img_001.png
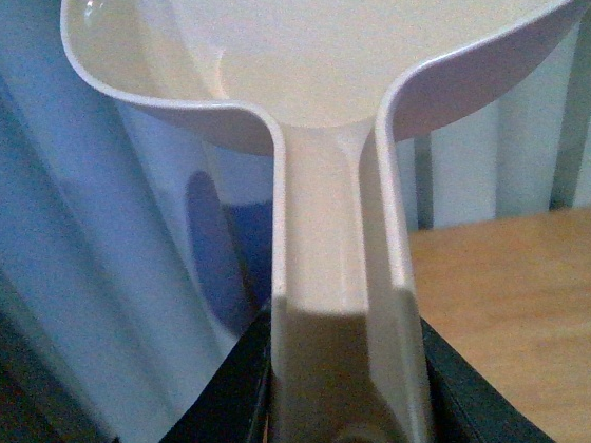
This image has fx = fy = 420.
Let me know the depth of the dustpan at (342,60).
0.182 m
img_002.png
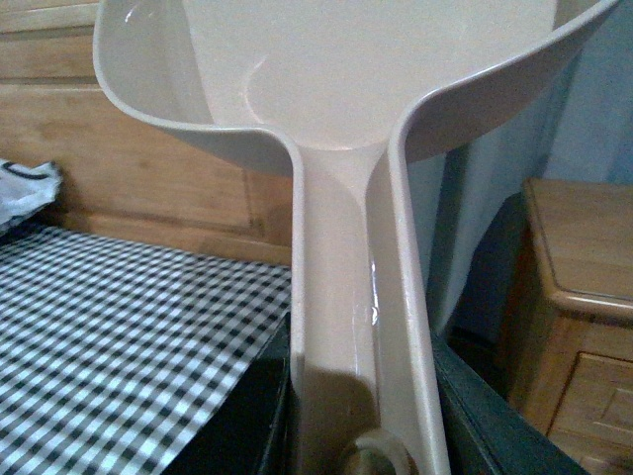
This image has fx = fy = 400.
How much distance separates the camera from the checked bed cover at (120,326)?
0.492 m
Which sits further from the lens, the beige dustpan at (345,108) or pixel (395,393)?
the beige dustpan at (345,108)
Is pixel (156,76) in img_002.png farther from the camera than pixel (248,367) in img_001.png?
yes
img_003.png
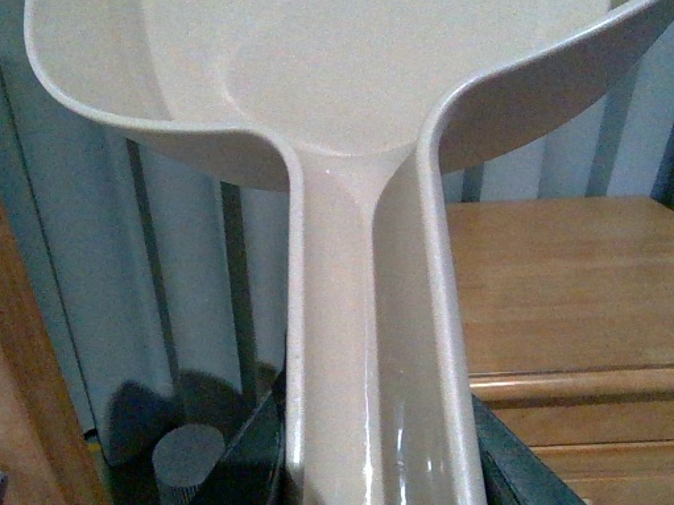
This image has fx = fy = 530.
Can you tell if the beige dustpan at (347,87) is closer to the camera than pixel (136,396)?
yes
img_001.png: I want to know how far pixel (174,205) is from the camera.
0.540 m
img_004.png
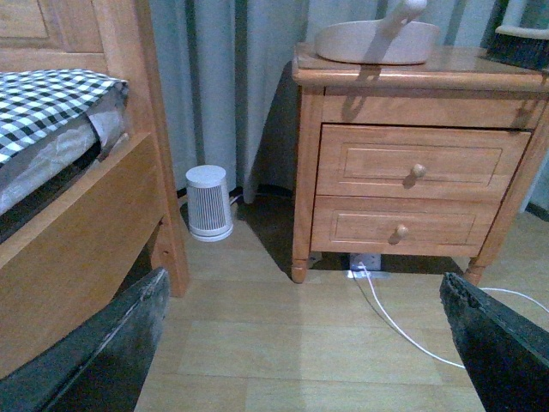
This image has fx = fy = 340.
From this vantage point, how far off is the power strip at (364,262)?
0.895 m
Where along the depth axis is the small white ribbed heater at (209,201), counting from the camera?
0.918 m
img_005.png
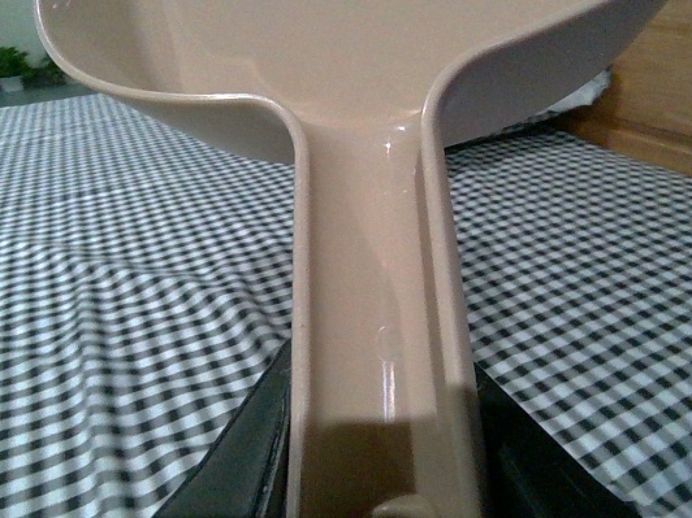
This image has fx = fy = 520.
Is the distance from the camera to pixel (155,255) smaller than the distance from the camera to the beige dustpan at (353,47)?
no
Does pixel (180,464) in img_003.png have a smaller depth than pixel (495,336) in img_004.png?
no
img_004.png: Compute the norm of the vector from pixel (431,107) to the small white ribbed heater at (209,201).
0.573 m
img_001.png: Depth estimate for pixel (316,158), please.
0.111 m
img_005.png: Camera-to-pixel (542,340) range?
0.486 m
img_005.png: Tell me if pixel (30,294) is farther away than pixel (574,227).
no
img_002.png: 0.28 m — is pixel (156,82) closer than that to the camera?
yes
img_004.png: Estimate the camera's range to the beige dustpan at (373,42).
0.578 m
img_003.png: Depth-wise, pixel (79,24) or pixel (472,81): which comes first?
pixel (472,81)
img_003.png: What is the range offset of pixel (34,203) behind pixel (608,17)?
0.674 m
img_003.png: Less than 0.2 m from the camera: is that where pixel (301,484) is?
yes
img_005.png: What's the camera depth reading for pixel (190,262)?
0.583 m
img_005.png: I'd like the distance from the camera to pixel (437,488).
0.076 m
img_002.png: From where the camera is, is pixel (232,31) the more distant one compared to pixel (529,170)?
no
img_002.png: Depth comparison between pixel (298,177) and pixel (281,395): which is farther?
pixel (298,177)
